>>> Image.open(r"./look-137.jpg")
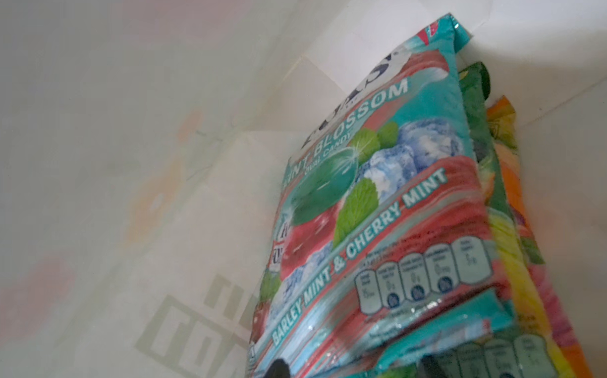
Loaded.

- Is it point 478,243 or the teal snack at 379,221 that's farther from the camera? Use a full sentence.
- Comparing how far point 478,243 and the teal snack at 379,221 are from the camera, the farther is the teal snack at 379,221.
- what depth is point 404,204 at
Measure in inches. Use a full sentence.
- From where the picture was taken, point 404,204 is about 4.3 inches away.
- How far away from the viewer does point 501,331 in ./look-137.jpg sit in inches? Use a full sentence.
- From where the picture was taken, point 501,331 in ./look-137.jpg is about 3.6 inches away.
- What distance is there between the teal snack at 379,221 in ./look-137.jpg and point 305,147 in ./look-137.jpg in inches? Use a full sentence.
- Between the teal snack at 379,221 in ./look-137.jpg and point 305,147 in ./look-137.jpg, the distance is 3.4 inches.
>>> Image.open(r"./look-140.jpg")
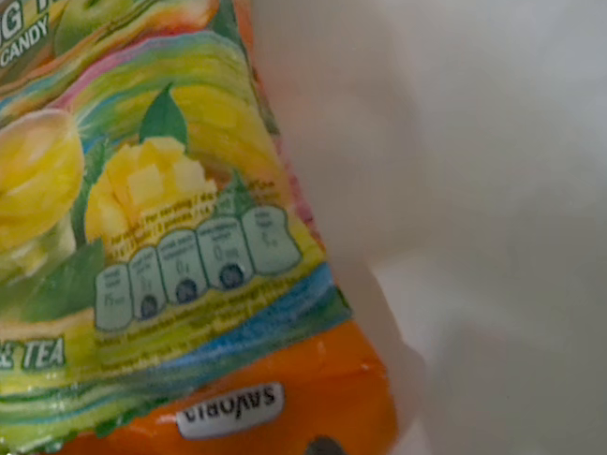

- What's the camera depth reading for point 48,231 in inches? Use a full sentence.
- The z-distance from the camera to point 48,231 is 5.4 inches.
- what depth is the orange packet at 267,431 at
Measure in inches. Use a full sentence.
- Looking through the camera, the orange packet at 267,431 is about 5.2 inches away.
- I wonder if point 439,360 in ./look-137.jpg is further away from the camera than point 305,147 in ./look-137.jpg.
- No.
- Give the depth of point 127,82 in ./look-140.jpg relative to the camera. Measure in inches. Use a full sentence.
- From where the picture was taken, point 127,82 in ./look-140.jpg is about 5.5 inches away.
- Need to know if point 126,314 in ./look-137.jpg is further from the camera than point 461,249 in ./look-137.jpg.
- Yes.
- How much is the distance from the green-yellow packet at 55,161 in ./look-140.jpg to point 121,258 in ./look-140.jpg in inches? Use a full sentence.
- In the real scene, the green-yellow packet at 55,161 in ./look-140.jpg and point 121,258 in ./look-140.jpg are separated by 1.2 inches, point to point.
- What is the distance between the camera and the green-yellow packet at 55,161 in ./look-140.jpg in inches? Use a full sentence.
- By my estimate, the green-yellow packet at 55,161 in ./look-140.jpg is 5.5 inches from the camera.
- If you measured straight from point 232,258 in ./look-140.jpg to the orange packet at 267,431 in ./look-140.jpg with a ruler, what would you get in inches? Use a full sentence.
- The distance separating point 232,258 in ./look-140.jpg and the orange packet at 267,431 in ./look-140.jpg is roughly 1.2 inches.
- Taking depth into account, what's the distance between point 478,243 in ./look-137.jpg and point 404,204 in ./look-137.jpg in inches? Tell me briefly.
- Straight-line distance, point 478,243 in ./look-137.jpg to point 404,204 in ./look-137.jpg: 1.1 inches.
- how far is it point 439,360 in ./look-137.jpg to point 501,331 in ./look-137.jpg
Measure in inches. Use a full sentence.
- The distance from point 439,360 in ./look-137.jpg to point 501,331 in ./look-137.jpg is 0.8 inches.
